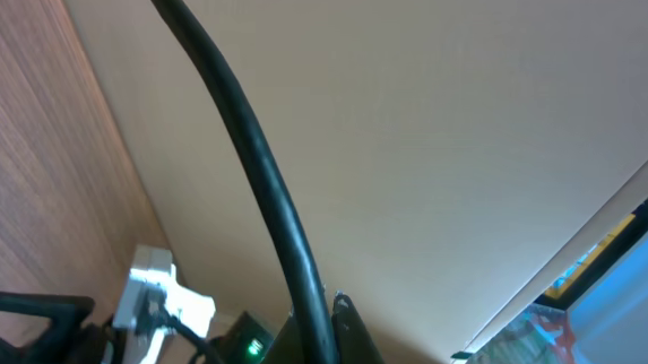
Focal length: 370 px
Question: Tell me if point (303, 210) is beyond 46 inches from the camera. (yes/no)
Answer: no

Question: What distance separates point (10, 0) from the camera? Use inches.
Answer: 16.5

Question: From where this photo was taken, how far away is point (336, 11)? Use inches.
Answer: 15.6

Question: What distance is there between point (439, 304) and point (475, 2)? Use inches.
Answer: 22.8

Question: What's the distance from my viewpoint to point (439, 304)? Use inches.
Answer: 29.1

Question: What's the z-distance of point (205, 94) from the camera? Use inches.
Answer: 20.7

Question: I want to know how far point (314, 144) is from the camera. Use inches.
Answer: 21.0

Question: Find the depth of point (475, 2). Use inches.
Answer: 13.9

